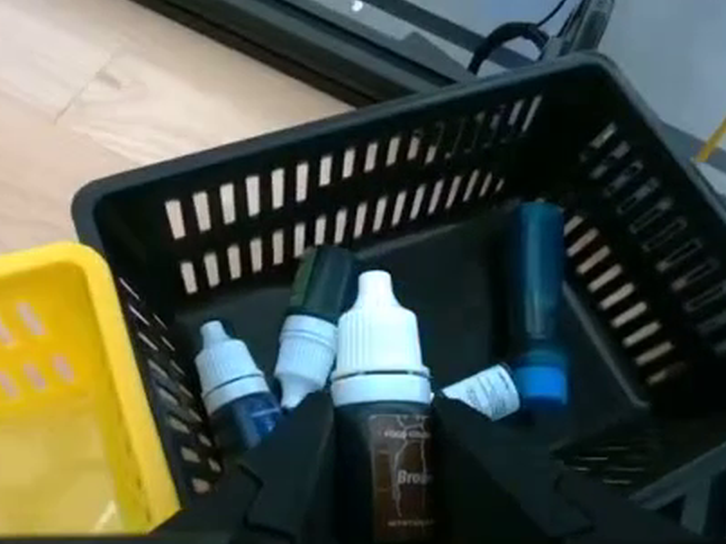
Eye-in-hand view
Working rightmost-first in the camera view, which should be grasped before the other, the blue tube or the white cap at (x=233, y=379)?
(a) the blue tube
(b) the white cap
a
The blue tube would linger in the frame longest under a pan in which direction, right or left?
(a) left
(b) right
b
